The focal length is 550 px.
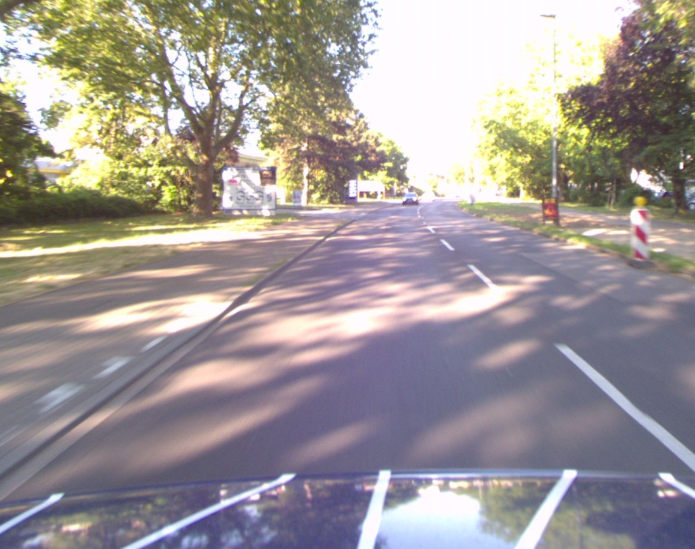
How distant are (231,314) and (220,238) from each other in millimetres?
10234

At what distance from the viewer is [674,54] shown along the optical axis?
82.2 feet

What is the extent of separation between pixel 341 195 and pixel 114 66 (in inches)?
1530

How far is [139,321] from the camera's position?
7405mm

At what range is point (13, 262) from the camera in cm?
1273

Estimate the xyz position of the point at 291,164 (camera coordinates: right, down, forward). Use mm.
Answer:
(-5235, -10601, 51691)

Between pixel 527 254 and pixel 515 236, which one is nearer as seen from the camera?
pixel 527 254

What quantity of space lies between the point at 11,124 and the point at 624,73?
29.2 m

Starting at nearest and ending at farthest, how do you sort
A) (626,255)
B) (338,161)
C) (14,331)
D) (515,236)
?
(14,331) < (626,255) < (515,236) < (338,161)

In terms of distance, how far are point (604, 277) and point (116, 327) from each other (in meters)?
7.37

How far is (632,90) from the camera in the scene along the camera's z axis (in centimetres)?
3241

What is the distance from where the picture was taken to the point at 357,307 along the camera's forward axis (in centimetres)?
810

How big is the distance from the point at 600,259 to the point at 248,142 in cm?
2787

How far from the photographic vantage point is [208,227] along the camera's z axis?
2262cm

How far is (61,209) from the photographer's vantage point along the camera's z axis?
26.3 m

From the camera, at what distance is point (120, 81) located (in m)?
21.8

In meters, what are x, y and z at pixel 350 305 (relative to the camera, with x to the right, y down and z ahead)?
(0.07, 0.42, 8.28)

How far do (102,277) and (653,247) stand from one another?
36.0 feet

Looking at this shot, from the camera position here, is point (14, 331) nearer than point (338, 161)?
Yes

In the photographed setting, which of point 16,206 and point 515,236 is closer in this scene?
point 515,236

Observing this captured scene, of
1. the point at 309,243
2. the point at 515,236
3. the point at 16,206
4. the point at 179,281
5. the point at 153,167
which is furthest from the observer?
the point at 153,167

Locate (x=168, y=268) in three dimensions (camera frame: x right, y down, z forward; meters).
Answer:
(-3.75, -0.20, 12.00)

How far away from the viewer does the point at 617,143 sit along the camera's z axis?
3610 cm
